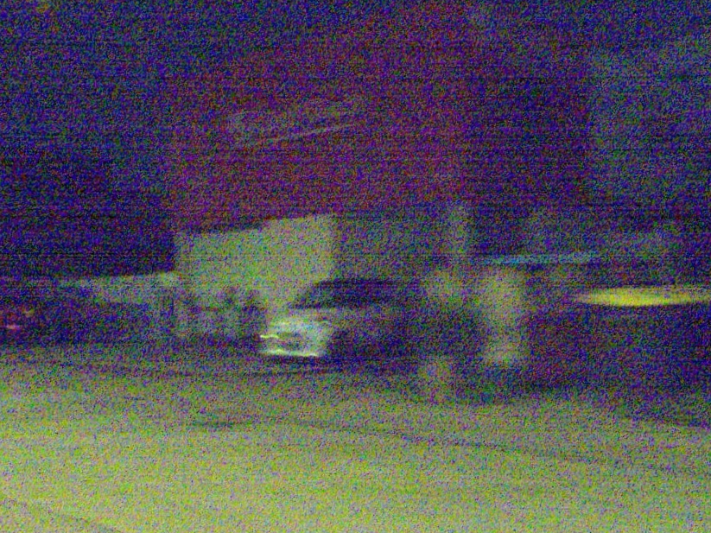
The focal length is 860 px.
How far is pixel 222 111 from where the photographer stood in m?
22.7

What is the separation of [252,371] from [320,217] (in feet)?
21.4

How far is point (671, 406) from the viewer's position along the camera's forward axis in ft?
28.8

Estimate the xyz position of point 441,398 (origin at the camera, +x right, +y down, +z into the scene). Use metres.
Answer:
(1.07, 1.58, 10.55)

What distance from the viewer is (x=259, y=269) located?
72.9 feet

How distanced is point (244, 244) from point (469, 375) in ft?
41.9

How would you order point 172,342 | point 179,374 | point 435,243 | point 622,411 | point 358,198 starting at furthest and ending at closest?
1. point 172,342
2. point 358,198
3. point 435,243
4. point 179,374
5. point 622,411

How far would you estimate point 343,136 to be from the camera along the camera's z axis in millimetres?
19666

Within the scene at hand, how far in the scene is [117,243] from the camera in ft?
194

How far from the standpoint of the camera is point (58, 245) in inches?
2235

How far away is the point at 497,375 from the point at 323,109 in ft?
36.4

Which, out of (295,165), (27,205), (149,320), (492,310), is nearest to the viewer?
(492,310)

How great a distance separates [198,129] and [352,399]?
47.3 ft

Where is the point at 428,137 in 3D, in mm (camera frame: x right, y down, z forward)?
(1535, -2616, 17951)

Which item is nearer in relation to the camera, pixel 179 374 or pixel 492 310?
pixel 492 310

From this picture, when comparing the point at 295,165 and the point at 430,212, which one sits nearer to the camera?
the point at 430,212

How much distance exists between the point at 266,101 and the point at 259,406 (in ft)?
40.0

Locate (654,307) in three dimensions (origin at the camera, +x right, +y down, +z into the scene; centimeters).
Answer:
(314, 42, 890)

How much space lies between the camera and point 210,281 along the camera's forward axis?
76.7 feet

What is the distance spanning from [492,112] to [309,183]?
4.73 metres

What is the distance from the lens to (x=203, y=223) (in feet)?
76.3

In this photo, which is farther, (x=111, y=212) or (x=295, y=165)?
(x=111, y=212)

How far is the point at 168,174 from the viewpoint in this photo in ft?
79.9
